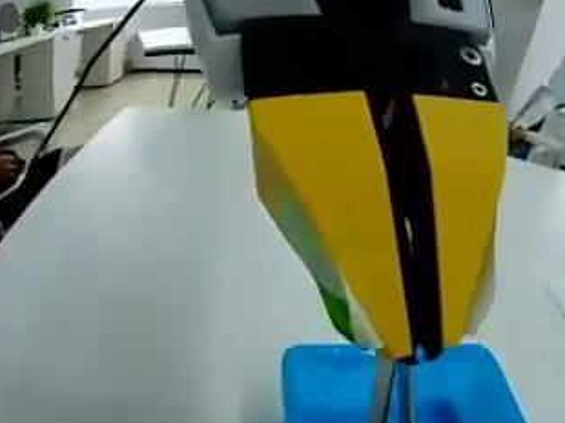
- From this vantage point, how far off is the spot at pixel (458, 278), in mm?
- 59 mm.
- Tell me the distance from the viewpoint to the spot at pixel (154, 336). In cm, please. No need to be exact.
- 25 cm.
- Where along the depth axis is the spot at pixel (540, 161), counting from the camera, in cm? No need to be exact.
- 181 cm.
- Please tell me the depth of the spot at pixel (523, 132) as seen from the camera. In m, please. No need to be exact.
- 1.83 m.
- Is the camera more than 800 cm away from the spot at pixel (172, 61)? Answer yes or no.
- No.
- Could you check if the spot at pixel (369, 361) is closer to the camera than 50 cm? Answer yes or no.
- Yes.
